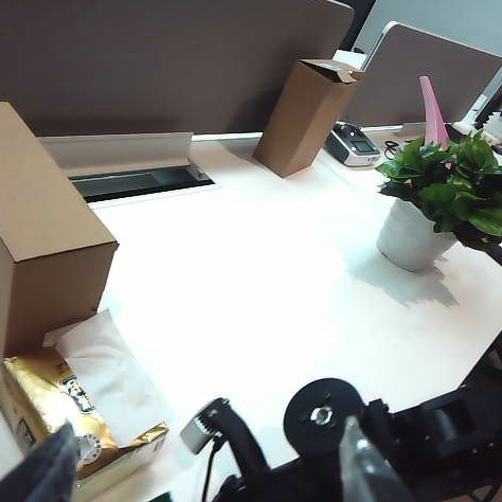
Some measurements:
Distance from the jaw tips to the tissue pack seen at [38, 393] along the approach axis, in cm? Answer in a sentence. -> Projected onto the approach axis, the distance from the fingertips to the tissue pack seen at [38, 393] comes to 24.0 cm.
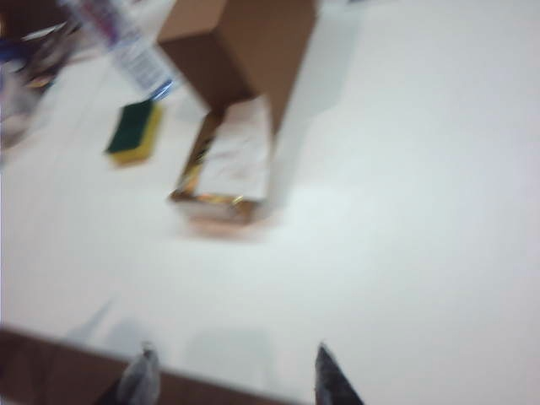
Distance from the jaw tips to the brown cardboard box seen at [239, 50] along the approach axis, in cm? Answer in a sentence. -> Projected onto the approach axis, the distance from the fingertips to the brown cardboard box seen at [239, 50] comes to 40.5 cm.
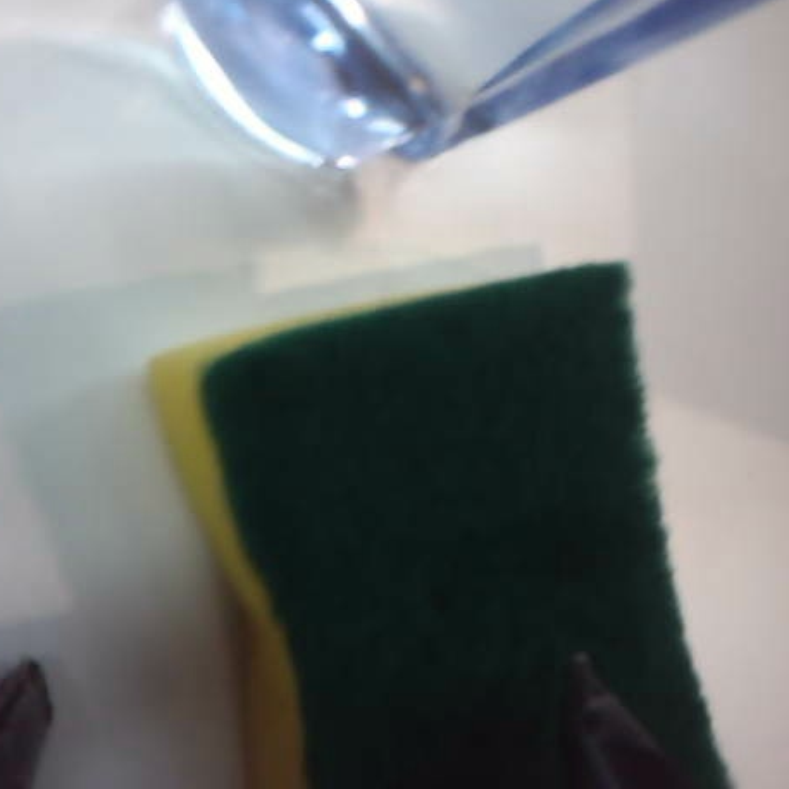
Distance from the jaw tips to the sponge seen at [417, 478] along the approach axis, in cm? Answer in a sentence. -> Projected onto the approach axis, the distance from the fingertips to the sponge seen at [417, 478] comes to 1.8 cm.
